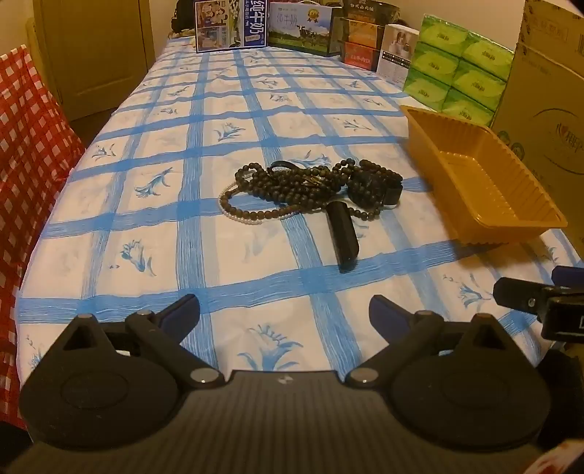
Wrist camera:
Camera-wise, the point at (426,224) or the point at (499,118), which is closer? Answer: The point at (426,224) is in front.
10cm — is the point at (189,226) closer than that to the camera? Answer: no
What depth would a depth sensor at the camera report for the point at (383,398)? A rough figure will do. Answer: About 5cm from the camera.
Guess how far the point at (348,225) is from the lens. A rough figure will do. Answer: Estimated at 27cm.
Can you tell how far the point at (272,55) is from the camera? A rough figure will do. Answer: Roughly 80cm from the viewpoint.
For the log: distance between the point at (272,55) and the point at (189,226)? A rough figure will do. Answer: My estimate is 79cm.
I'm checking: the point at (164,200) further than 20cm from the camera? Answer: yes
